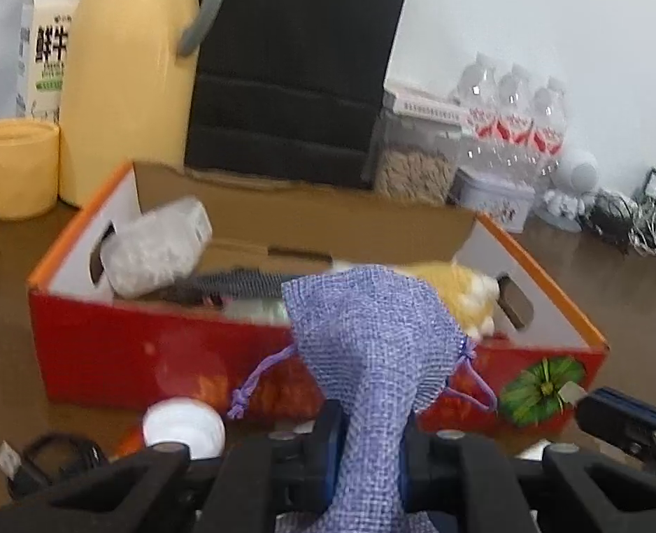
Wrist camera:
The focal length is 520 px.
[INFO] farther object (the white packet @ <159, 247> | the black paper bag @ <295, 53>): the black paper bag
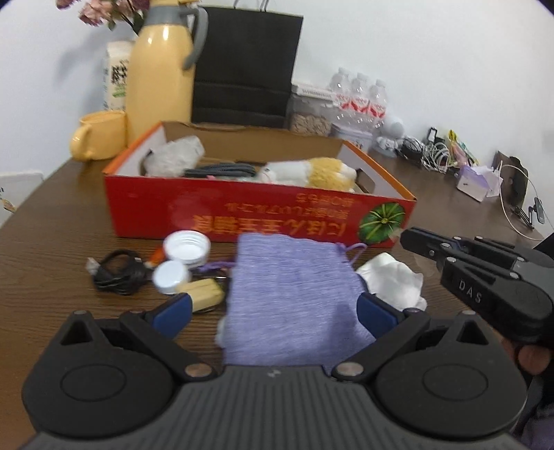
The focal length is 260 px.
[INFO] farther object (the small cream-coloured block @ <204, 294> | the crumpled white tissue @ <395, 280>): the crumpled white tissue
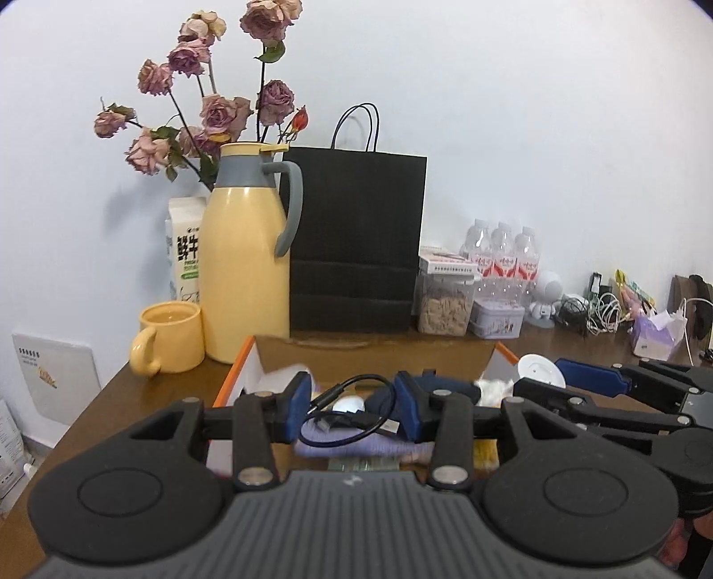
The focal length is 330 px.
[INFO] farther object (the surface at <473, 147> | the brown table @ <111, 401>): the surface at <473, 147>
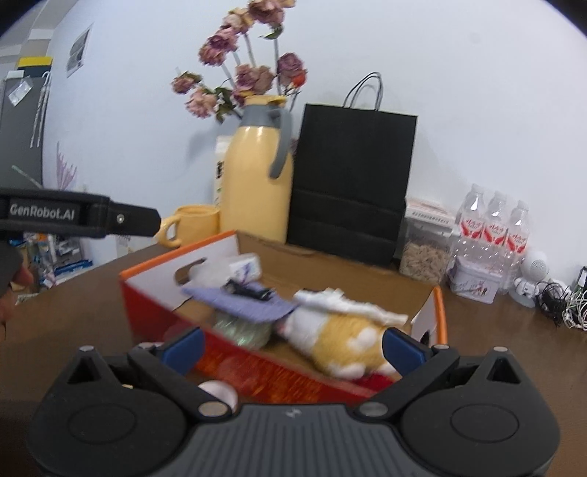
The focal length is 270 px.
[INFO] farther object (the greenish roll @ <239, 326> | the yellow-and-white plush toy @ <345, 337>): the greenish roll
